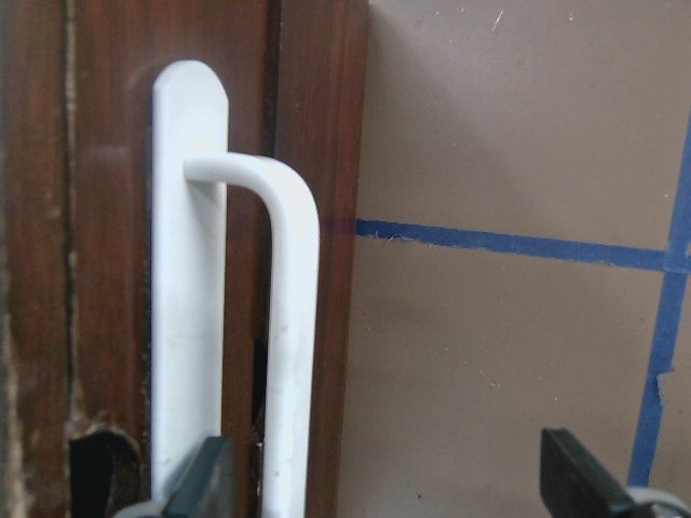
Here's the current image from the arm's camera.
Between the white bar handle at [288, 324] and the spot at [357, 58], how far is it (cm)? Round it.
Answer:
approx 18 centimeters
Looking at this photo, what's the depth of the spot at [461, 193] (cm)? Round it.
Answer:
Looks like 26 centimeters.
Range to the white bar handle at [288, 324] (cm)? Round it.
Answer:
Around 12 centimeters.
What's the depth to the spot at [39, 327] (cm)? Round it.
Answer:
9 centimeters from the camera.
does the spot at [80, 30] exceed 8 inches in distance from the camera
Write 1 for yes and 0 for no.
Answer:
0
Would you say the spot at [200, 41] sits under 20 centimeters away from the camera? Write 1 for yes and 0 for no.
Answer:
1
